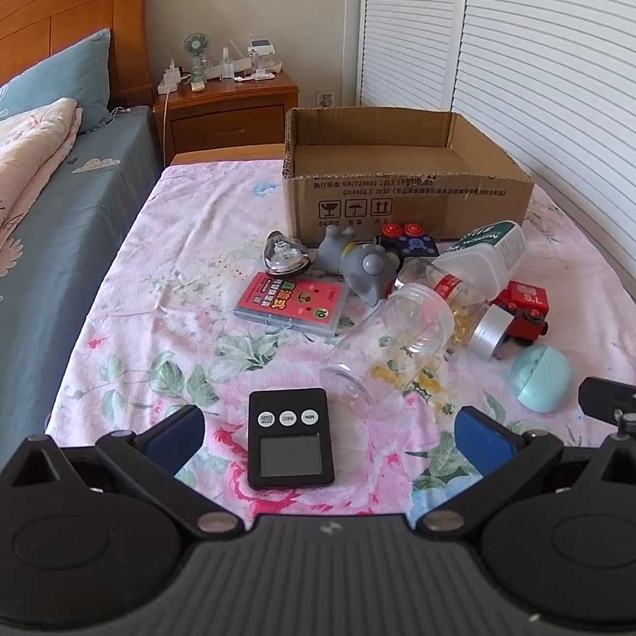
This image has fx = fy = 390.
### If you stood behind the lens, would the grey toy elephant at x=367, y=271 be on your right compared to the nightstand at x=227, y=114?
yes

### Moving a pointer rightward across the image, is the grey toy elephant at x=367, y=271 reached after the nightstand at x=227, y=114?
yes

### For a time-of-flight sensor at the lens, would the grey toy elephant at x=367, y=271 or the nightstand at x=227, y=114 return its echo later? Answer the grey toy elephant at x=367, y=271 or the nightstand at x=227, y=114.
the nightstand

